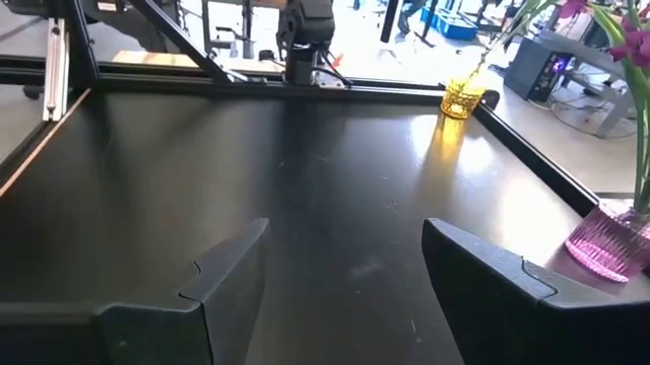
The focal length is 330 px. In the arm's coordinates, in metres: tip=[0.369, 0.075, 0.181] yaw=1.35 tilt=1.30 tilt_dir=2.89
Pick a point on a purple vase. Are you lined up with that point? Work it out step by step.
Purple vase: pixel (607, 241)
Spot straight below the gripper: below the image
Error right in the image: about 0.316 m
Error up in the image: about 0.170 m
Image right, in the arm's axes = (cos(yaw), sin(yaw)) = (cos(1.35), sin(1.35)) = (0.219, 0.976)
Image up, in the arm's axes = (-sin(yaw), cos(yaw)) = (-0.976, 0.219)
Move = error right * image right + error up * image up = 0.316 * (0.219, 0.976) + 0.170 * (-0.976, 0.219) = (-0.097, 0.346) m
Target = tip + move = (0.369, 0.075) + (-0.097, 0.346) = (0.272, 0.421) m
Length of the move = sqrt((-0.097)^2 + 0.346^2) = 0.359 m
Lined up (within 0.02 m)? 0.359 >= 0.02, so no
